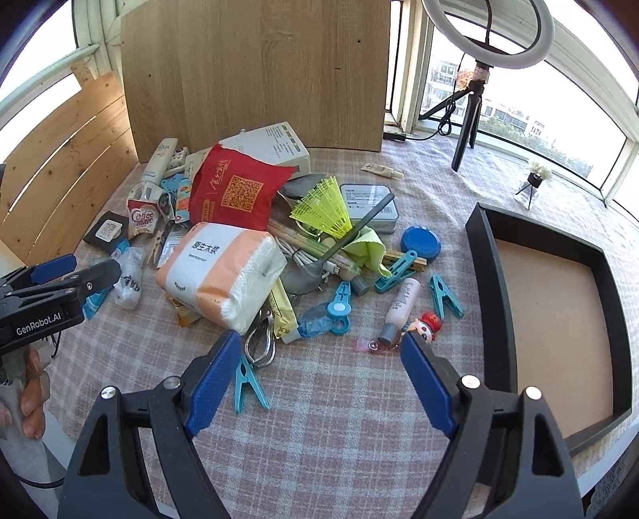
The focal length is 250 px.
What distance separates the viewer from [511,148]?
17.46 inches

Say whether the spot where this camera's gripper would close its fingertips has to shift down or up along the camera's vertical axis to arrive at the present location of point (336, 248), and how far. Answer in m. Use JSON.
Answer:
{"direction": "up", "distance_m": 0.053}

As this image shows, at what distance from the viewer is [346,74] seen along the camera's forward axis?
1.013 feet

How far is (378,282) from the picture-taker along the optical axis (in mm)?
249

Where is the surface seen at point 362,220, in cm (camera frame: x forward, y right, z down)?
(25.8, 4.5, -4.9)

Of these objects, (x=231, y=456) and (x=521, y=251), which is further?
(x=521, y=251)

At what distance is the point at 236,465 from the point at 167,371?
0.12 metres

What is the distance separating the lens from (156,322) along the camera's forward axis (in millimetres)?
230

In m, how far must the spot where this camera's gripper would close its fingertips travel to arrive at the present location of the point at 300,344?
0.10

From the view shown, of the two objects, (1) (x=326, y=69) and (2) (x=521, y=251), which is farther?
(1) (x=326, y=69)

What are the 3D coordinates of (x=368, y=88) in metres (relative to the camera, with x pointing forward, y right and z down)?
(0.322, 0.079, -0.291)

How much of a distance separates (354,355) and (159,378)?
0.20m

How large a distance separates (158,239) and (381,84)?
1.360 feet

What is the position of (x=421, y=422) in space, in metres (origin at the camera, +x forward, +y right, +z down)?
(0.175, 0.091, 0.140)

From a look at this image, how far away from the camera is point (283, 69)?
0.31m

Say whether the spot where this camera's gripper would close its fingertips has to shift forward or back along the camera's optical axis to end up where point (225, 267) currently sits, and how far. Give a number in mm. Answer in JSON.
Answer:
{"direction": "forward", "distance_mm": 57}

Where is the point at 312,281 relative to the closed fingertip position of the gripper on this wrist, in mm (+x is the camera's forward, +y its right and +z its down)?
(105, -8, -22)

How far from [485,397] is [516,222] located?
1.017 feet

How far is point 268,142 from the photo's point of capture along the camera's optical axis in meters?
0.33

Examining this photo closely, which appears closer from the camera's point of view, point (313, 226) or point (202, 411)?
point (202, 411)

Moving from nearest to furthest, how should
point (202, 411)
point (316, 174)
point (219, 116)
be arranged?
point (202, 411), point (316, 174), point (219, 116)

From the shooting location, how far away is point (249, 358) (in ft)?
0.67

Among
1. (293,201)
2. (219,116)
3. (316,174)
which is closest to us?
(293,201)

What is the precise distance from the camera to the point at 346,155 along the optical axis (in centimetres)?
39.7

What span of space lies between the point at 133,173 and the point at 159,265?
1.144 feet

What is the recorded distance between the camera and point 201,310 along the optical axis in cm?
18.3

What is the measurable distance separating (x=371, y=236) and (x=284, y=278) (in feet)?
0.31
